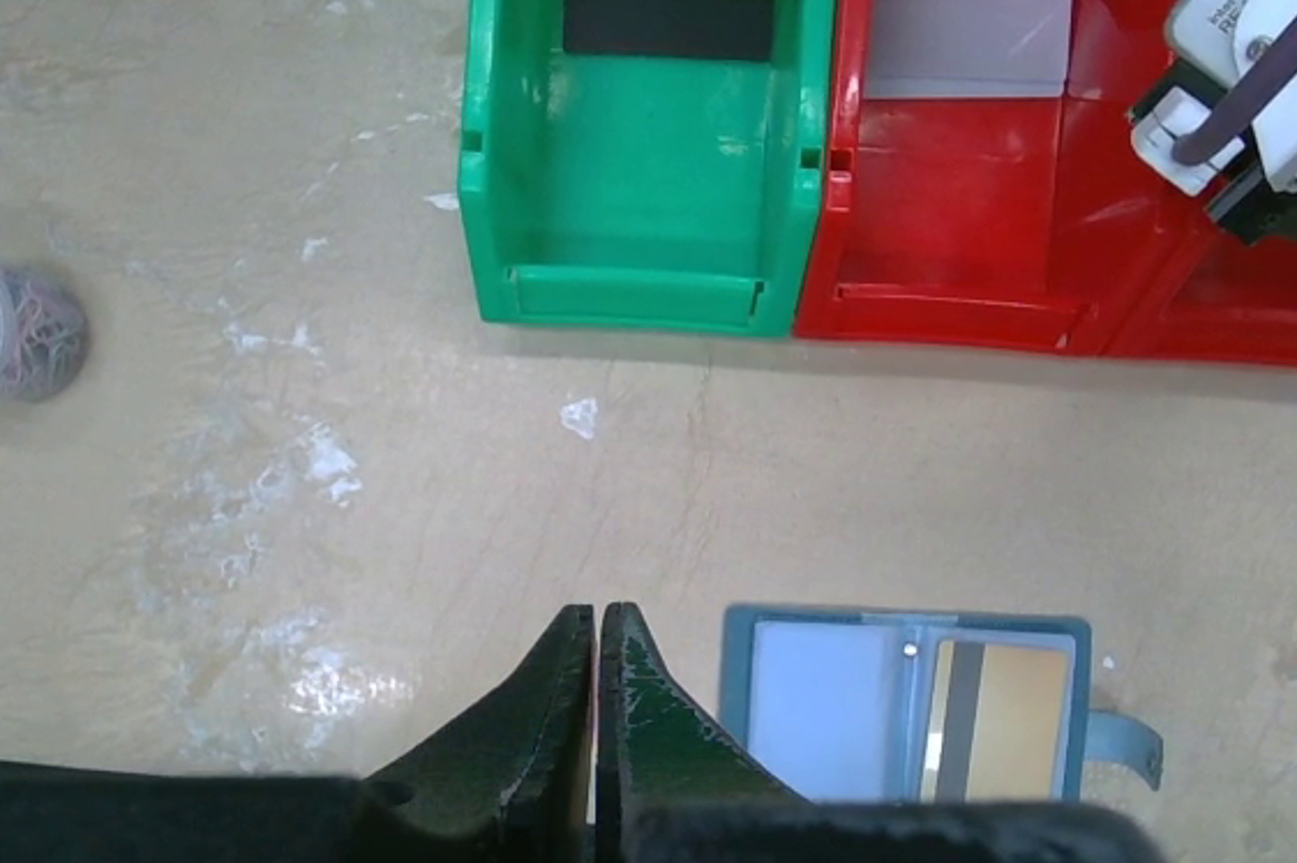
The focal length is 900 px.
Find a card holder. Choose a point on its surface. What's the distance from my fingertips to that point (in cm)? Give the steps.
Where the fingertips would meet: at (598, 625), depth ~ 14.8 cm
Card holder: at (908, 704), depth ~ 38.5 cm
Forward = object depth - fingertip depth = 38.5 - 14.8 = 23.7 cm
Right of the fingertips ~ 12.0 cm
Down from the fingertips ~ 7.4 cm
Straight-line distance = sqrt(forward**2 + right**2 + down**2) = sqrt(23.7**2 + 12.0**2 + 7.4**2) = 27.6 cm
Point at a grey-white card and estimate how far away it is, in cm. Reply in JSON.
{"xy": [968, 47], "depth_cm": 36.2}
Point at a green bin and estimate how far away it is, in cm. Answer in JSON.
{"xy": [638, 167], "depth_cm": 37.1}
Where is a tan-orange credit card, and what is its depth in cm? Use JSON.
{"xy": [1014, 721], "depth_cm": 38.2}
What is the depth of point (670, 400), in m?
0.381
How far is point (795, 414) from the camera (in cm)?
38.1
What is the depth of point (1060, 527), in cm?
38.5
